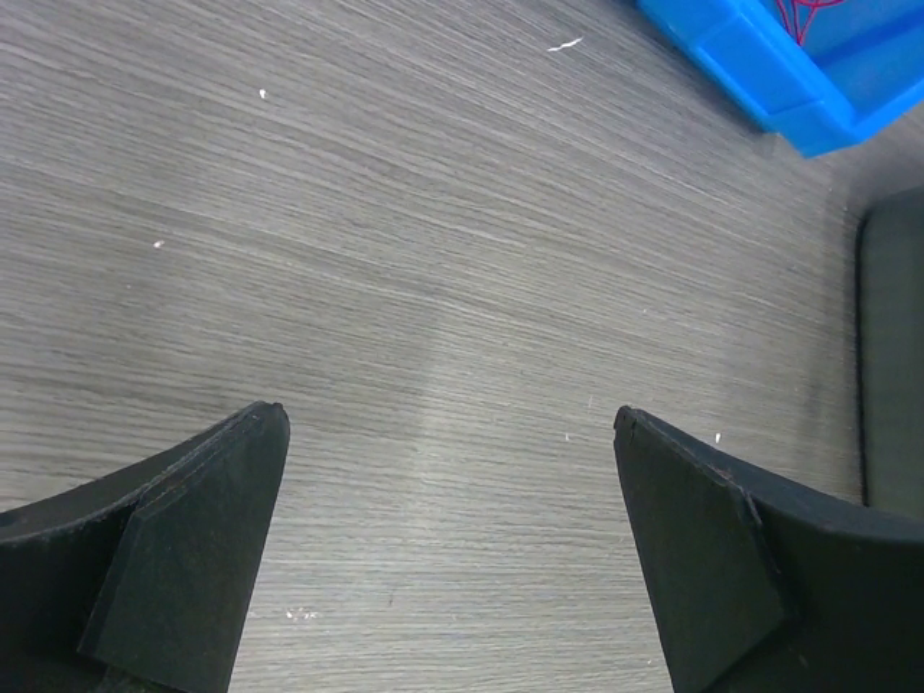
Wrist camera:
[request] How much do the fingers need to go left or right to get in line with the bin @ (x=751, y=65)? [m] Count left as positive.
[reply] -0.16
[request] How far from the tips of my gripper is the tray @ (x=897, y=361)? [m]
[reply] 0.37
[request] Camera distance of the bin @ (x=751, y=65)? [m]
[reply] 0.30
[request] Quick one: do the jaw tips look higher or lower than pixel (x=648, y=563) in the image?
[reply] higher
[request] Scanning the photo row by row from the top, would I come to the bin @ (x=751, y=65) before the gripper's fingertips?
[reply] yes
